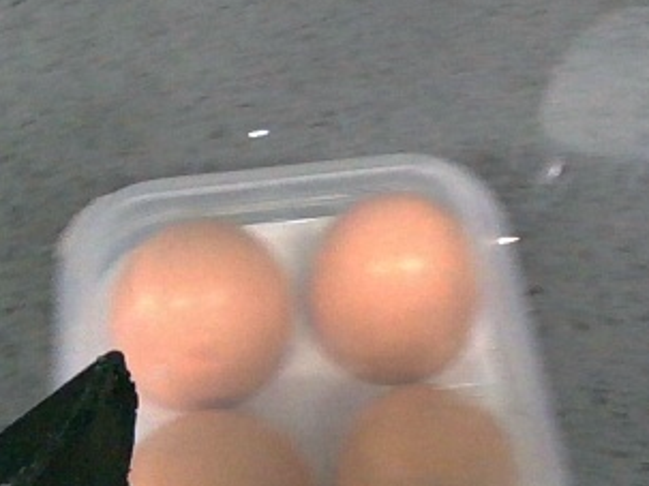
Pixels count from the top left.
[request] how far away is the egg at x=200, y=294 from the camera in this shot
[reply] 0.175 m.
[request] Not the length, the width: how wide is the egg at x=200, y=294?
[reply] 0.037 m.
